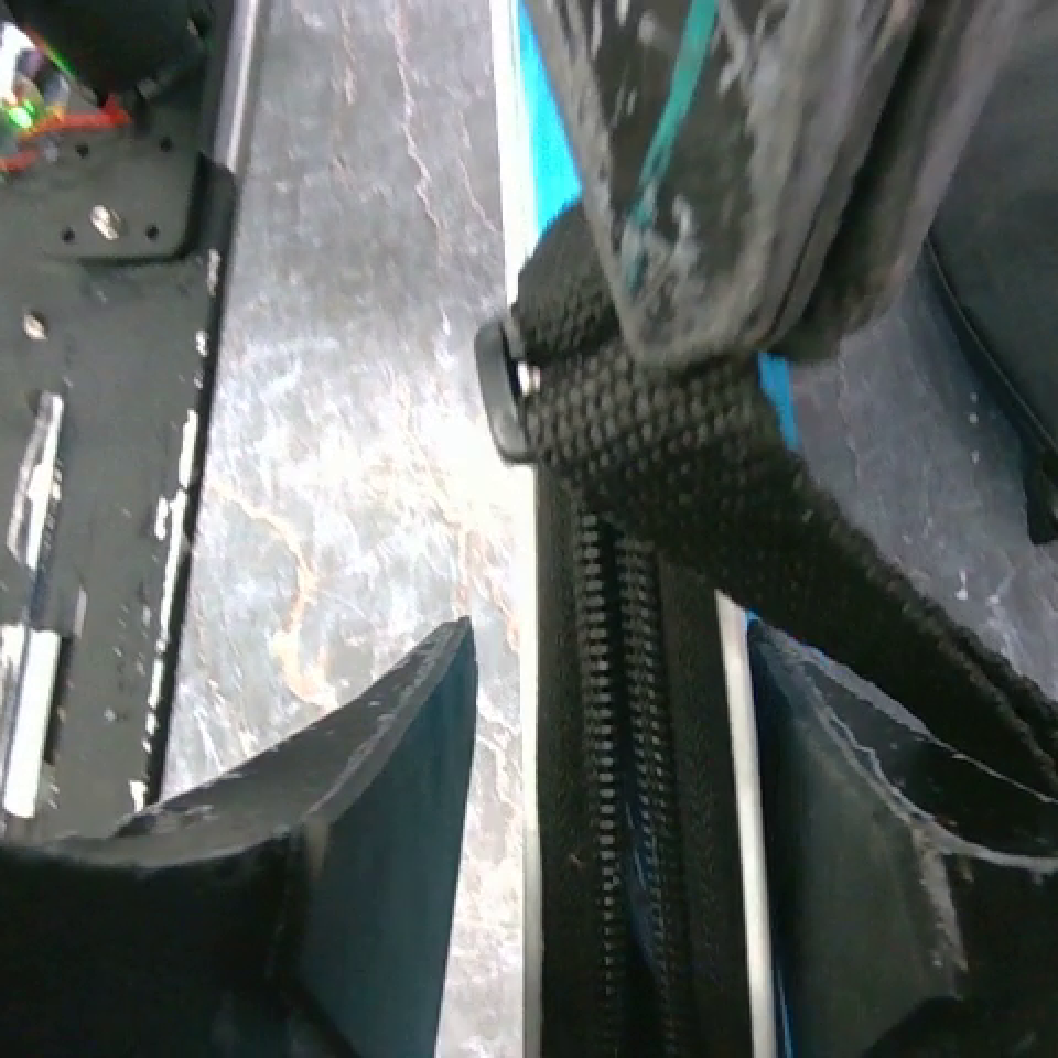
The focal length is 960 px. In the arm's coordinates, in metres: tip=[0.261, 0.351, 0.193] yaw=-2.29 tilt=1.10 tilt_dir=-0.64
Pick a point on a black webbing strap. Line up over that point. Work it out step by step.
Black webbing strap: at (662, 441)
Going straight down, the gripper lands at: (611, 639)
Offset right in the picture ~ 0.017 m
Offset up in the picture ~ 0.006 m
Picture right, in the arm's axes = (cos(yaw), sin(yaw)) = (cos(-2.29), sin(-2.29)) = (-0.659, -0.752)
Picture up, in the arm's axes = (-sin(yaw), cos(yaw)) = (0.752, -0.659)
Move = offset right * picture right + offset up * picture up = 0.017 * (-0.659, -0.752) + 0.006 * (0.752, -0.659) = (-0.007, -0.017) m
Goal = tip + move = (0.261, 0.351) + (-0.007, -0.017) = (0.254, 0.334) m
Length of the move = sqrt((-0.007)**2 + (-0.017)**2) = 0.018 m
Lined up before moving (within 0.02 m)? 0.018 < 0.02, so yes
